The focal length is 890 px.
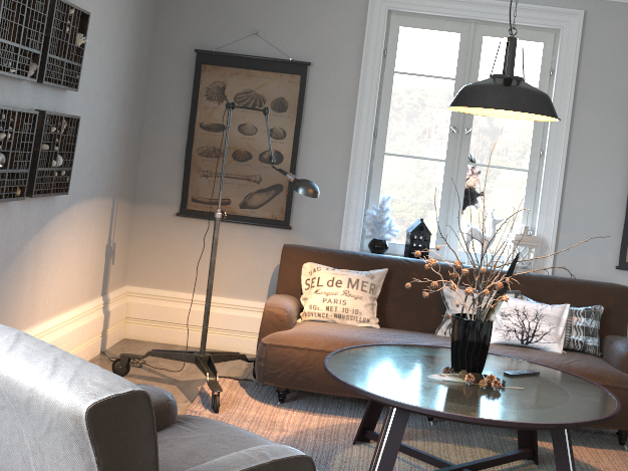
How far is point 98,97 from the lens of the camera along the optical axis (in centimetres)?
516

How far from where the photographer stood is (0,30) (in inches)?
145

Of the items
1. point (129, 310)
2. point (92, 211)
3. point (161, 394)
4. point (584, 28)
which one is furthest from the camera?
point (129, 310)

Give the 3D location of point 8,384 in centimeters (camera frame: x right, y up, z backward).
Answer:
(-76, -37, -230)

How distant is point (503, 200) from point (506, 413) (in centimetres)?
277

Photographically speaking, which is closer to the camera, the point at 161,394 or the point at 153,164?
the point at 161,394

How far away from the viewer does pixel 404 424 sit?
3.59 m

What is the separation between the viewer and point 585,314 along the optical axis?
5178 millimetres

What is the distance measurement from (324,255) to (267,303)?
24.5 inches

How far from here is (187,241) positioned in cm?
615

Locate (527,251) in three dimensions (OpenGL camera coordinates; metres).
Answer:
(1.40, -0.11, -5.80)

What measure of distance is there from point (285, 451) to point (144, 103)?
3989 millimetres

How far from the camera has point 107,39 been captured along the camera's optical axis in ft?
17.0

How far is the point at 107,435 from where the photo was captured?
2.09 meters

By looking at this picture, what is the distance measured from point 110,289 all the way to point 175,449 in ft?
10.5

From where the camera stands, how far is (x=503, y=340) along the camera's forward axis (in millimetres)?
5074

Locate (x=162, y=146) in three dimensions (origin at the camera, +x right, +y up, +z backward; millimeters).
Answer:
(-1035, 611, -6117)

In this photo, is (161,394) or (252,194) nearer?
(161,394)

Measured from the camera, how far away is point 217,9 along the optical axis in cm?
601

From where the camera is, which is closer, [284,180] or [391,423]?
[391,423]

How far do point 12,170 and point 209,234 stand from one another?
2.26 meters

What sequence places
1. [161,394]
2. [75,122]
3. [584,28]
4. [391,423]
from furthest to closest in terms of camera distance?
[584,28]
[75,122]
[391,423]
[161,394]

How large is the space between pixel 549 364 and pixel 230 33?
303 centimetres
